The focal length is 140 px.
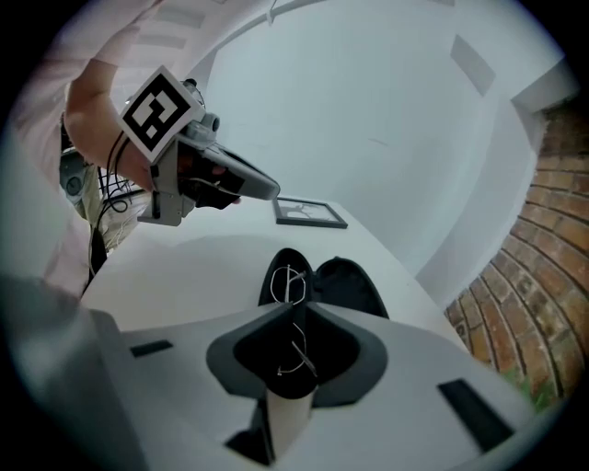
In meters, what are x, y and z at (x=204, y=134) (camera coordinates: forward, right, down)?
(0.127, -0.115, -0.121)

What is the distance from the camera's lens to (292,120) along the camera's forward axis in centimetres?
66.1

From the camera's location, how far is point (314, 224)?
14.14 inches

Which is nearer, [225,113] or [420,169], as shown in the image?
[420,169]

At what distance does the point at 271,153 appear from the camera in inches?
31.86

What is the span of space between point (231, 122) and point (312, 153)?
33.71 inches

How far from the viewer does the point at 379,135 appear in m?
0.47

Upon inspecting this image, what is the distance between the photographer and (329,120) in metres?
0.56

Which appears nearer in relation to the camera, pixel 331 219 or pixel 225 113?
pixel 331 219

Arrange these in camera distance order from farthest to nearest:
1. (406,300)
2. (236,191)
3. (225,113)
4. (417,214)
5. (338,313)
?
1. (225,113)
2. (417,214)
3. (406,300)
4. (236,191)
5. (338,313)

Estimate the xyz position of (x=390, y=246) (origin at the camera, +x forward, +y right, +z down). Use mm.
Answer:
(588, 435, 58)

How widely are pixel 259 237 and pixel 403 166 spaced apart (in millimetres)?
611

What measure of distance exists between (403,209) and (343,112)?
1.704ft

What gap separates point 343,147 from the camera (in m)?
0.57

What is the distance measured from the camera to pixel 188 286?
0.496 ft

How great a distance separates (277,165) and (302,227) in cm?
65.0

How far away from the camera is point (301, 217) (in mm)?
373
